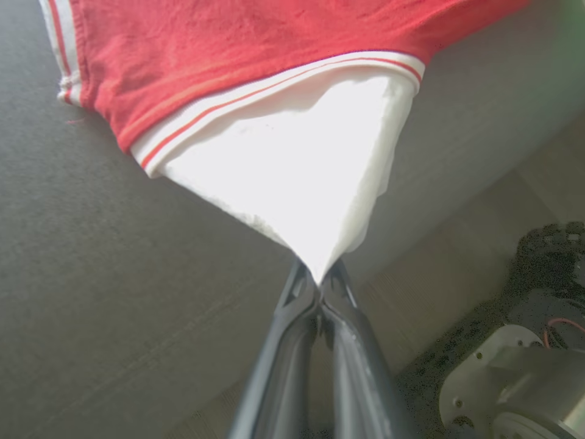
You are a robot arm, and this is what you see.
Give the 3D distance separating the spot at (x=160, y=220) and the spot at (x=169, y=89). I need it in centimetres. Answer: Roughly 7.0 centimetres.
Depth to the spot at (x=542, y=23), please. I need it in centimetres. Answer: Roughly 22.4 centimetres.
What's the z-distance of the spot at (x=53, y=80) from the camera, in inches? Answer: Roughly 6.6 inches.
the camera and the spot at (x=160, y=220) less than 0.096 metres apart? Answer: No.
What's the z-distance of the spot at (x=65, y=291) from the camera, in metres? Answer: Roughly 0.148 metres.
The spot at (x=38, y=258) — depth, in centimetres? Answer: Roughly 14.8 centimetres.
